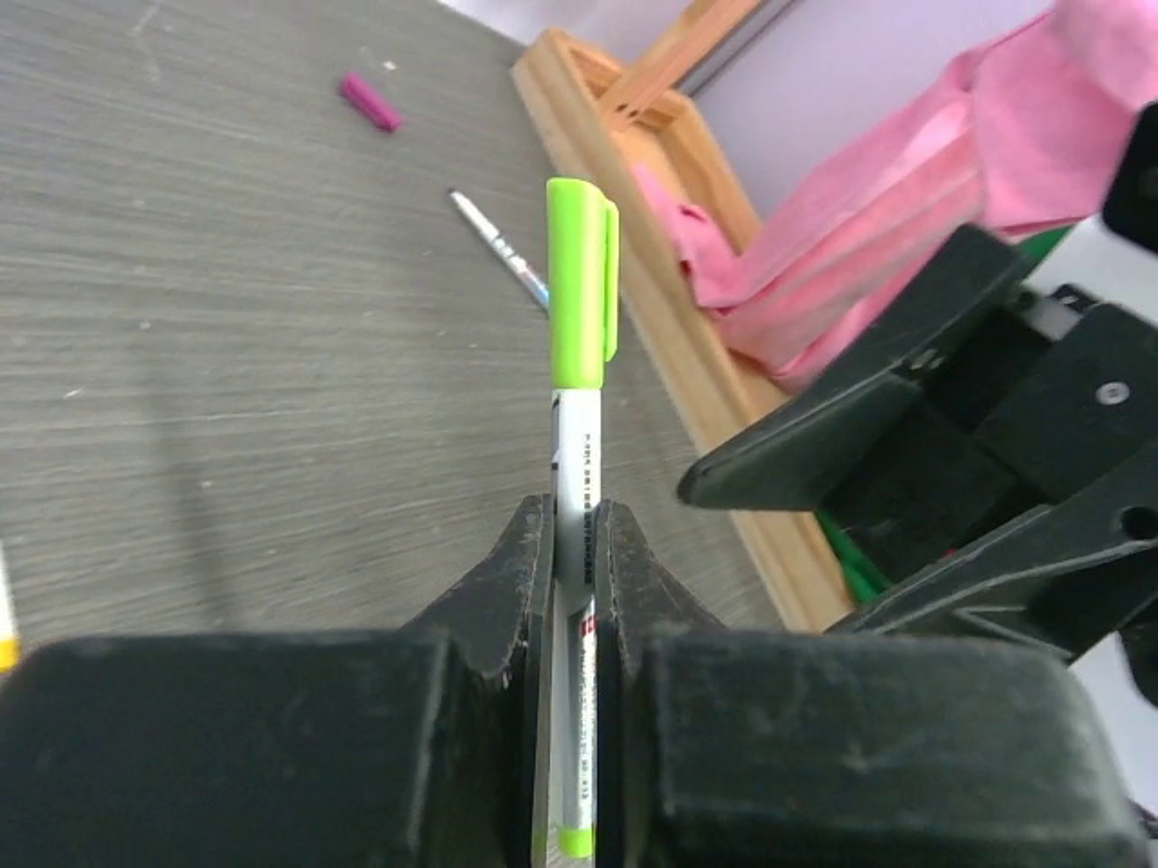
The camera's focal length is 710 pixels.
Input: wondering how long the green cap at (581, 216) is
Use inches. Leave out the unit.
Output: 1.6
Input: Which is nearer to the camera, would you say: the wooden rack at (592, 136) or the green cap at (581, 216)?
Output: green cap
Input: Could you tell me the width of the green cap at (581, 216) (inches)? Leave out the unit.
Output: 0.6
